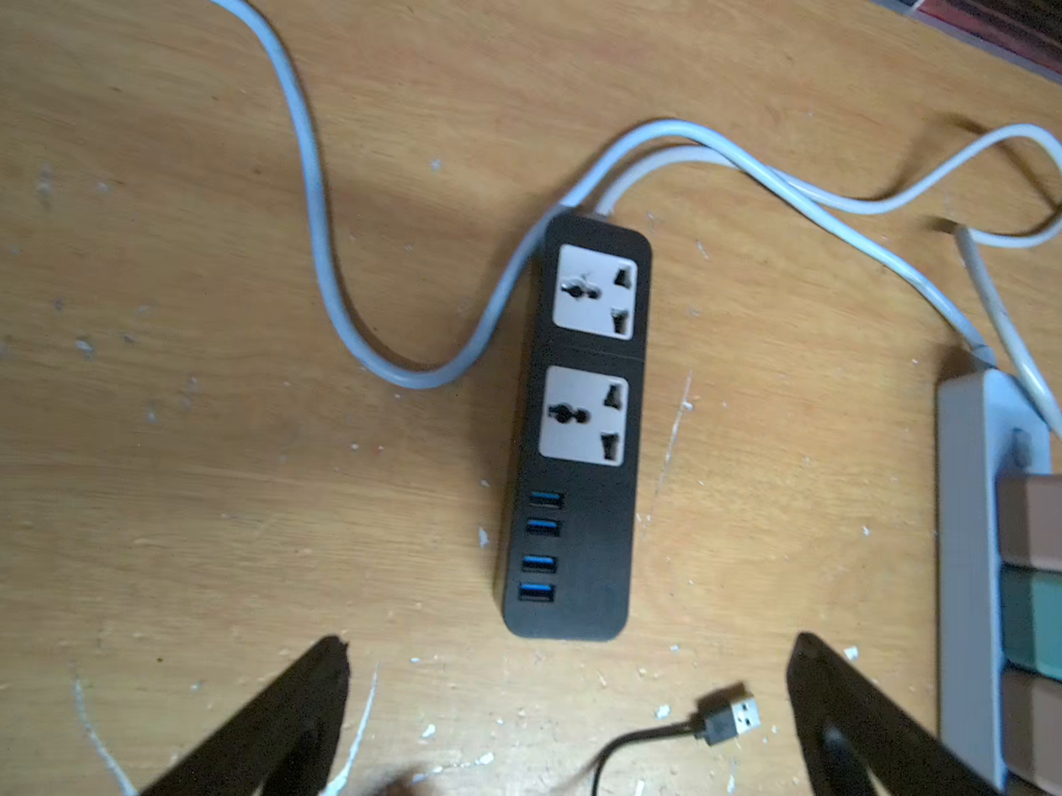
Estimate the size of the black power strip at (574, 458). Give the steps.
Real size ≈ 15.7 cm
Endpoints: (563, 638), (591, 218)
Size in pixels = √((591 - 563)² + (638 - 218)²) = 421 px
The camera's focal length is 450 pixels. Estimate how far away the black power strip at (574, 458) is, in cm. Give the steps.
Depth = focal length · real size / size in pixels = 450 · 15.7 / 421 = 16.8 cm
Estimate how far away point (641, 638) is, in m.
0.201
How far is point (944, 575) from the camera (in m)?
0.235
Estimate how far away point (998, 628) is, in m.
0.209
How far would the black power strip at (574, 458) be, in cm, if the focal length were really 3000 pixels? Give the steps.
Depth = focal length · real size / size in pixels = 3000 · 15.7 / 421 = 111.9 cm
